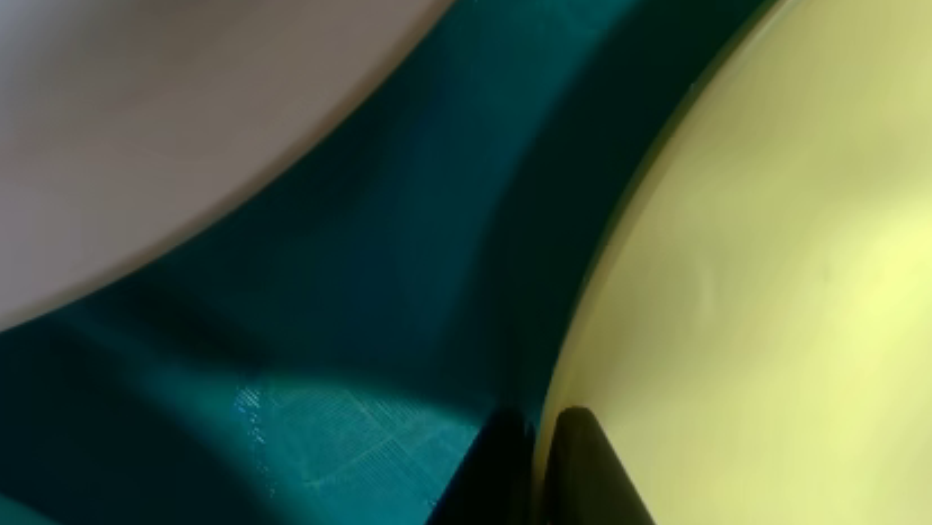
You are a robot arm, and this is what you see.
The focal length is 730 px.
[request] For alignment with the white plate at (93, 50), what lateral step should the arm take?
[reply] Left by 4.2 cm.
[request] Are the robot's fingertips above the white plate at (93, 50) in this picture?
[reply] No.
